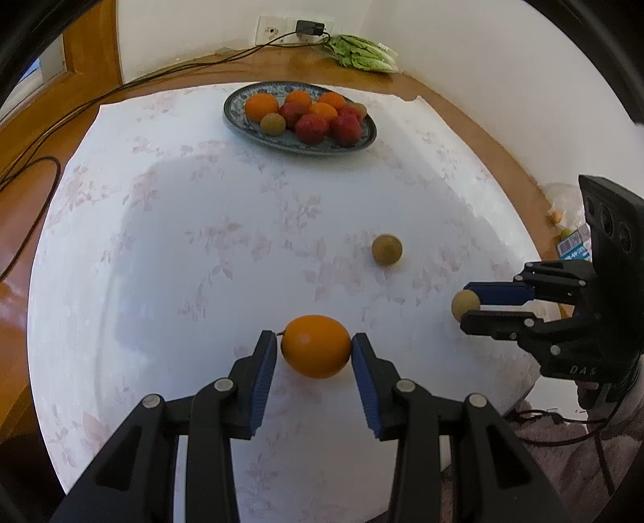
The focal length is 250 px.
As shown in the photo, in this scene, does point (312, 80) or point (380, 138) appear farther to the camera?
point (312, 80)

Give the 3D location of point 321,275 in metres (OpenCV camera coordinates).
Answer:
(0.007, 0.000, 0.169)

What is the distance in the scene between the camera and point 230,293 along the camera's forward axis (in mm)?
149

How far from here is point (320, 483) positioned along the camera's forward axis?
0.108 m

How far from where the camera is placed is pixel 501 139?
0.486m

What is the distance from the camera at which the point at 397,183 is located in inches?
9.37

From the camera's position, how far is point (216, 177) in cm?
18.6

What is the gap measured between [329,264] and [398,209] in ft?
0.327

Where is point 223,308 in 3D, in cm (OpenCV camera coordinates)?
(-5.4, 2.0, 14.4)

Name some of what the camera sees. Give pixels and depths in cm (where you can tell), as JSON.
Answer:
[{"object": "blue patterned plate", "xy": [257, 131]}, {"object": "plugged-in cable", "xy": [305, 27]}, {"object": "white floral cloth", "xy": [181, 241], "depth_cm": 15.6}]

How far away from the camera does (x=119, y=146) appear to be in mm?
180

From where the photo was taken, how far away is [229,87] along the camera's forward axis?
27.3 cm

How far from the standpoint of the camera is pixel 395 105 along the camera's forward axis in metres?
0.345

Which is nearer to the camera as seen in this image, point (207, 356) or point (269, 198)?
point (207, 356)

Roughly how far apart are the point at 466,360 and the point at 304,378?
13.5 cm

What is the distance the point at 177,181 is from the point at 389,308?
0.198 metres

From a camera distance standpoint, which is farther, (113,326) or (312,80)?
(312,80)

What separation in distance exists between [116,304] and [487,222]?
0.389 metres
